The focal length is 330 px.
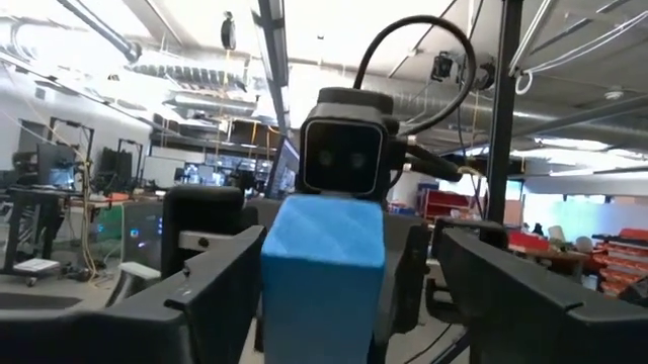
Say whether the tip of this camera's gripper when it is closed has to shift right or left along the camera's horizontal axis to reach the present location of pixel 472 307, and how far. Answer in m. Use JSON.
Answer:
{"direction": "right", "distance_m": 0.030}

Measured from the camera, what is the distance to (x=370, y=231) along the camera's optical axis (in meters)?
0.09

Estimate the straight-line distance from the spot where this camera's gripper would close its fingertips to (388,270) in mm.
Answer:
32

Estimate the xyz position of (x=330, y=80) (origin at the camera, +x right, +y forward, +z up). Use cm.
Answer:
(5.3, 430.9, 137.4)

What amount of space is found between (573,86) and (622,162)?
1.67m

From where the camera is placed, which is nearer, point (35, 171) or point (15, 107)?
point (35, 171)

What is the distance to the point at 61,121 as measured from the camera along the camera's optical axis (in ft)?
14.44

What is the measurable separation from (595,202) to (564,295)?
5.98 meters

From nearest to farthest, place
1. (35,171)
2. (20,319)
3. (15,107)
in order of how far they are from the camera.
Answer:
(20,319) → (35,171) → (15,107)

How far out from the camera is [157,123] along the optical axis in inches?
206.09

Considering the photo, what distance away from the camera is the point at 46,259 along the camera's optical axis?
3634 millimetres

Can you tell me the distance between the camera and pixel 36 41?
157.51 inches

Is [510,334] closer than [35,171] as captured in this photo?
Yes

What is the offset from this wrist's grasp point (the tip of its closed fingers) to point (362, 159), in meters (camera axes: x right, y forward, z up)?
(0.011, 0.078, 0.034)

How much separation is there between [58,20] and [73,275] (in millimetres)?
3063

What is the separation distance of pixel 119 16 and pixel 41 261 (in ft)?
9.58

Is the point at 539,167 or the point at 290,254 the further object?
the point at 539,167

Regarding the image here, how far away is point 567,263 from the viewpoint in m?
3.43

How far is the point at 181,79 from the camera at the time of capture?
436.3 centimetres

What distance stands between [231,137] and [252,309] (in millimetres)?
5461

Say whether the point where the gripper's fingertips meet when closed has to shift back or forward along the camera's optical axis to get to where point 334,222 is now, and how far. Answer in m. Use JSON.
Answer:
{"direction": "back", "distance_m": 0.022}

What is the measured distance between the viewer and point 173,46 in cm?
426.2

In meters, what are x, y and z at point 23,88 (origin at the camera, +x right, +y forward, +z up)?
(-4.084, 4.390, 1.303)

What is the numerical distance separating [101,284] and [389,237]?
427.0cm

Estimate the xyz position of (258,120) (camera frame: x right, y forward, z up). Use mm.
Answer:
(-1067, 5169, 1010)

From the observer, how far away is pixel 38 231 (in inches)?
138.98

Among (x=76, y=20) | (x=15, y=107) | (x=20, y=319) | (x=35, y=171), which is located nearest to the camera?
(x=20, y=319)
